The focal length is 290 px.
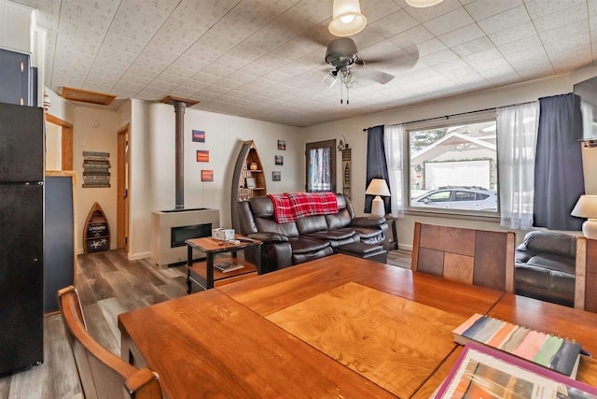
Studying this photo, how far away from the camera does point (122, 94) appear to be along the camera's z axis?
13.9 feet

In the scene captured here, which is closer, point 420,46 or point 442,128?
point 420,46

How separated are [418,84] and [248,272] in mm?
3249

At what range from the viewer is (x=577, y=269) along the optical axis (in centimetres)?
107

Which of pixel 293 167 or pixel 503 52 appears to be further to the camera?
pixel 293 167

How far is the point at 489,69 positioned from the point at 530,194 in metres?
1.69

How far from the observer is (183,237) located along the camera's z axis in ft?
14.4

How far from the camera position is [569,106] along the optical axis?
3426 millimetres

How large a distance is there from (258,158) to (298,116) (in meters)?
1.15

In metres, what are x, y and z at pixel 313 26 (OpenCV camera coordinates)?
(0.13, -1.46, 2.46)

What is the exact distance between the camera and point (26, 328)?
181cm

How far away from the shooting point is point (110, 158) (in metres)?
5.23

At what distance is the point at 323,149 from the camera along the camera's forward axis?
6.45 meters

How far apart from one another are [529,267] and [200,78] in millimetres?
3805

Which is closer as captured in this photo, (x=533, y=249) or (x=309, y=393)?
(x=309, y=393)

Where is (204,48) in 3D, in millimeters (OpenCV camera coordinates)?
(-912, -1470, 2838)

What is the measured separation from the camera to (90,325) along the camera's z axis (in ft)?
8.09

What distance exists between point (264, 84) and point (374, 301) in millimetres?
3486

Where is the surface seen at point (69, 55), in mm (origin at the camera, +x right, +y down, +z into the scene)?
(-2321, -1456, 2957)

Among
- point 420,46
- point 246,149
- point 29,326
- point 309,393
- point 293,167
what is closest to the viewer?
point 309,393

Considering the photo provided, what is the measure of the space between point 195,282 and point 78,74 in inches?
111

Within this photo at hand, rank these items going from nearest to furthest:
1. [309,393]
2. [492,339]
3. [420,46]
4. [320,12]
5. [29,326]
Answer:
1. [309,393]
2. [492,339]
3. [29,326]
4. [320,12]
5. [420,46]

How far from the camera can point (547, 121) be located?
3.57 m
